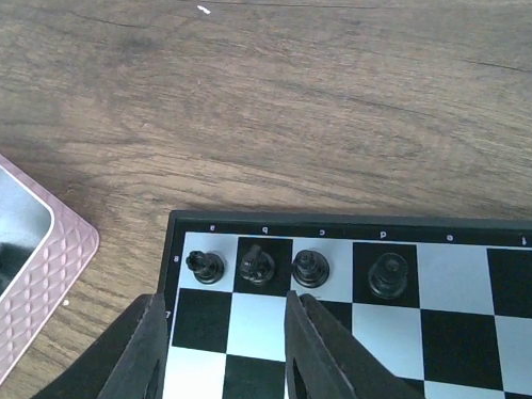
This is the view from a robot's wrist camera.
**Question:** Tell me the distance from the camera to the board located at (469, 335). Answer in millimeters.
**Answer:** I'd estimate 191 mm.

**Question:** width of the black pawn located at (388, 271) in millimeters?
**Answer:** Maybe 18 mm.

**Question:** how far away is the black pawn located at (388, 271) from the board located at (469, 335)
Answer in millimeters.
**Answer:** 44 mm

